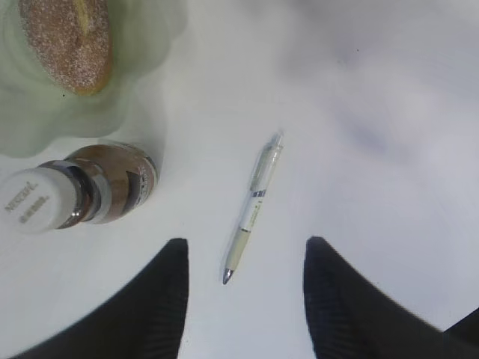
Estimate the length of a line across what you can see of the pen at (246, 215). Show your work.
Physical span ≈ 14.6 cm
Endpoints: (222, 282), (277, 134)
Apparent span = sqrt((277 - 222)^2 + (282 - 134)^2) = 158 px
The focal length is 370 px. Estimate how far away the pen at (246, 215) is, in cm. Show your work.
Distance = focal length * physical span / apparent span = 370 * 14.6 / 158 = 34.2 cm
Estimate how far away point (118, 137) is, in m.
0.337
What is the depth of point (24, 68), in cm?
32.9
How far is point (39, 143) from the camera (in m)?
0.289
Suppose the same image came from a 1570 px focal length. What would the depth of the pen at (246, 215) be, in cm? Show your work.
Distance = focal length * physical span / apparent span = 1570 * 14.6 / 158 = 145.1 cm
